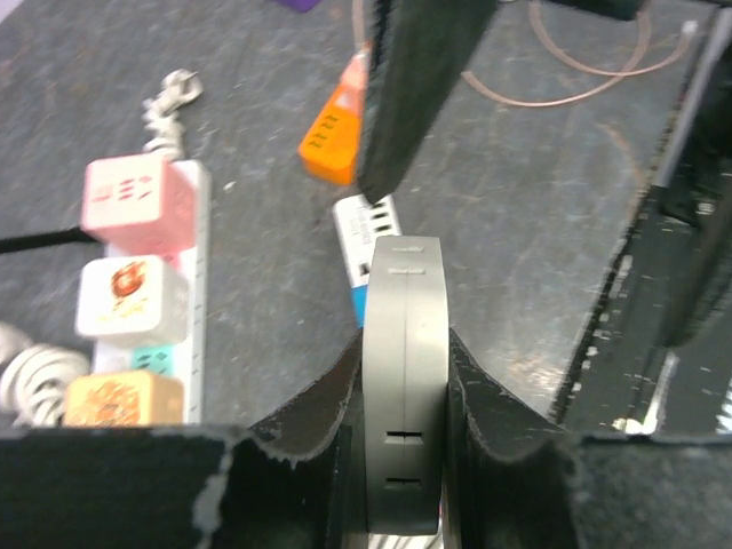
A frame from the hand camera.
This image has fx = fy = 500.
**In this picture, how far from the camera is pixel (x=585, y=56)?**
49.1 centimetres

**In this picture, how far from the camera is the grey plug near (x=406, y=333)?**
9.5 centimetres

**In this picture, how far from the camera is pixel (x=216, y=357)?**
43.5 centimetres

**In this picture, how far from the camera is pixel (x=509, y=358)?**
40.3 centimetres

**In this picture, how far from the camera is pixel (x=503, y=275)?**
42.7 centimetres

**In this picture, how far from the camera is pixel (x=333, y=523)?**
6.7 centimetres

